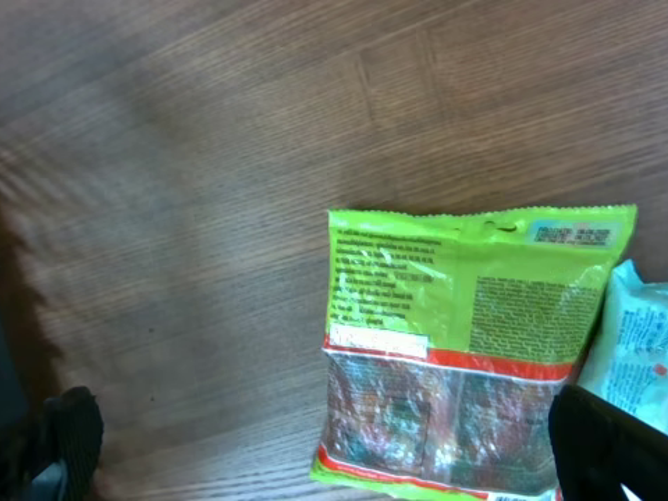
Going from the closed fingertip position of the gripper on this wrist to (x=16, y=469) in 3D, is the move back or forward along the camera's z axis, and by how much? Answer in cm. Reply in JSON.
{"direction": "back", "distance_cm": 2.5}

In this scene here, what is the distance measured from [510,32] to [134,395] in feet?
0.990

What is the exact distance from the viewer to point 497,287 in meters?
0.219

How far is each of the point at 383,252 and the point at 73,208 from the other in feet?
0.630

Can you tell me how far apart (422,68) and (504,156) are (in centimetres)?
6.3

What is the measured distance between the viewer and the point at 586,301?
0.705 feet

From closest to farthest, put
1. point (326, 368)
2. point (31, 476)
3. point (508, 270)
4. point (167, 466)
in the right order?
1. point (31, 476)
2. point (508, 270)
3. point (326, 368)
4. point (167, 466)

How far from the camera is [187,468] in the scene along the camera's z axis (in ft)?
0.934

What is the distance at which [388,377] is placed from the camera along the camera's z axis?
23.1 centimetres

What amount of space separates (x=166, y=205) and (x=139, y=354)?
9.5 centimetres

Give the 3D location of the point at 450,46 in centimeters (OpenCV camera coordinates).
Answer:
(6.0, -10.6, 23.5)

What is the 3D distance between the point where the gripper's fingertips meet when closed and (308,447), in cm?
19.7

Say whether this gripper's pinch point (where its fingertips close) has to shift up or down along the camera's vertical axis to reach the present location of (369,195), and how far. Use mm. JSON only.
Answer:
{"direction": "up", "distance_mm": 64}

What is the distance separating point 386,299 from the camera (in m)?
0.227

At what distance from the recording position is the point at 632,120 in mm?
228

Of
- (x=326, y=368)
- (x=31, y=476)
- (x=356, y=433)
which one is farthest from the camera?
(x=326, y=368)

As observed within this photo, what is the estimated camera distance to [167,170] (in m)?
0.263

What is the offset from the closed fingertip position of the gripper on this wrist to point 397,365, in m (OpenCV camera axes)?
(0.034, 0.024, 0.134)

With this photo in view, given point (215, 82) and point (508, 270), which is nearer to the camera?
point (508, 270)

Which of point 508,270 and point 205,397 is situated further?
point 205,397

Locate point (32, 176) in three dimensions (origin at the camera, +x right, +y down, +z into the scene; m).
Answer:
(-0.186, -0.046, 0.274)

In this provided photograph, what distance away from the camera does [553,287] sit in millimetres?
215

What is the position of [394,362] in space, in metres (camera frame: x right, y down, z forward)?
(0.031, 0.057, 0.229)

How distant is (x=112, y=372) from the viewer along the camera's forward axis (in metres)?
0.283

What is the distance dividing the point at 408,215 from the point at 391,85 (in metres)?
0.072

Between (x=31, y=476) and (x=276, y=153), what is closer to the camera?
(x=31, y=476)

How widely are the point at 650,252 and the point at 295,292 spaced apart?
19.0cm
